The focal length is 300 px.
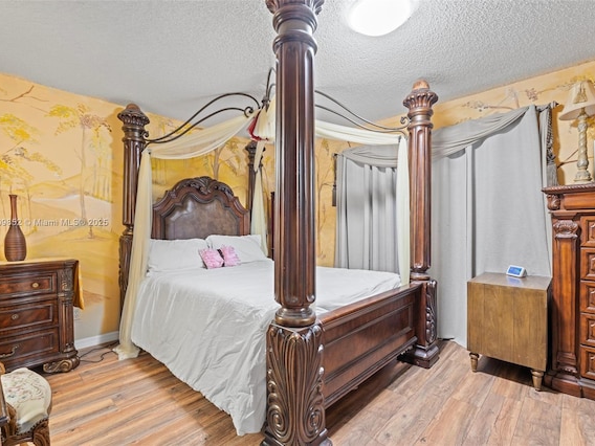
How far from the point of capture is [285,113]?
1408 millimetres

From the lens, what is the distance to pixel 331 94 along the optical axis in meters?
2.94

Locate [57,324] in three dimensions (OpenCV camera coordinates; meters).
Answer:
(-1.90, 0.80, 2.49)

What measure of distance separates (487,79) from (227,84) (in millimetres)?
2276

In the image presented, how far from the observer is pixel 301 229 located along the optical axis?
1398 millimetres

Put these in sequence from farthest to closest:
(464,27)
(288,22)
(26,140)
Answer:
(26,140)
(464,27)
(288,22)

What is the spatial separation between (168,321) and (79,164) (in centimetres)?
182

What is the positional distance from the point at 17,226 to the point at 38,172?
22.3 inches

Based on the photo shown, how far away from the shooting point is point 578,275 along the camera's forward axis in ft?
6.47

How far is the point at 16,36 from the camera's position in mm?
2077

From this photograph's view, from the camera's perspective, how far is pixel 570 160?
2.39m

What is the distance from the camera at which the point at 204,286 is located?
2271 mm

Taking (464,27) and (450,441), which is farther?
(464,27)

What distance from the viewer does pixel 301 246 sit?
1.40 meters

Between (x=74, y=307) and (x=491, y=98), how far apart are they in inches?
170

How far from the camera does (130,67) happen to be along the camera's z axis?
8.05 ft

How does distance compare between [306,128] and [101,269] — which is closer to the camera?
[306,128]

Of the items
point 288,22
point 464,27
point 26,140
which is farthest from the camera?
point 26,140

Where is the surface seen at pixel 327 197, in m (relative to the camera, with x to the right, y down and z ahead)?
(0.42, -0.36, 4.19)

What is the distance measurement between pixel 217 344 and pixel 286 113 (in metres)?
1.42

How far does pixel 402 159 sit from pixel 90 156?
2.95m

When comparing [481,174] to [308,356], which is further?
[481,174]

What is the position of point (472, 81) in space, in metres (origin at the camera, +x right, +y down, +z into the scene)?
(1.56, -1.26, 2.63)
